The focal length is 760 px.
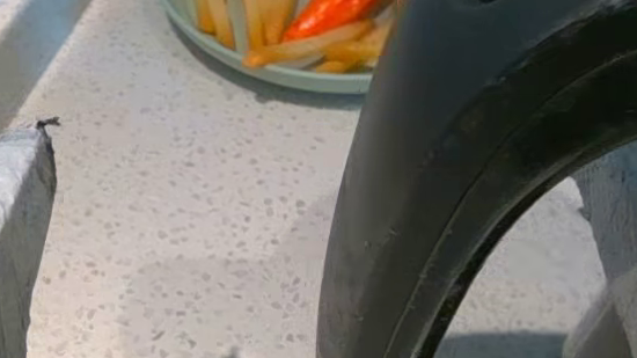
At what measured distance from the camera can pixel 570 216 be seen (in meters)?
0.322

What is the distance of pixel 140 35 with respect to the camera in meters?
0.389

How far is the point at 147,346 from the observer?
27.5cm

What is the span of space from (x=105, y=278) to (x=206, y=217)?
1.94 inches

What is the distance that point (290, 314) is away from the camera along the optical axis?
28.7 cm

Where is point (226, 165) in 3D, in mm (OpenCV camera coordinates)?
(-42, -6, 334)

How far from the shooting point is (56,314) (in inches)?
11.08

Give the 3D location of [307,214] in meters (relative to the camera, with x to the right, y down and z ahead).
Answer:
(-0.006, 0.016, 0.318)

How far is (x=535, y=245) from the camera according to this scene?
313 millimetres

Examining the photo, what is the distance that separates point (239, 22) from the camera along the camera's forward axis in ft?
1.274

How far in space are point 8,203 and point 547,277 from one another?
0.262 metres

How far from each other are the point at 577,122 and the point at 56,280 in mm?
268

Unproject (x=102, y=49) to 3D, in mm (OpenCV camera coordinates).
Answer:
(-112, -67, 380)

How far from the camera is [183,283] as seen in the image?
294 mm

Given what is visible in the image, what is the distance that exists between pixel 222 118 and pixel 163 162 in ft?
0.122

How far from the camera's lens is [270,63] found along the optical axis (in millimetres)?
341
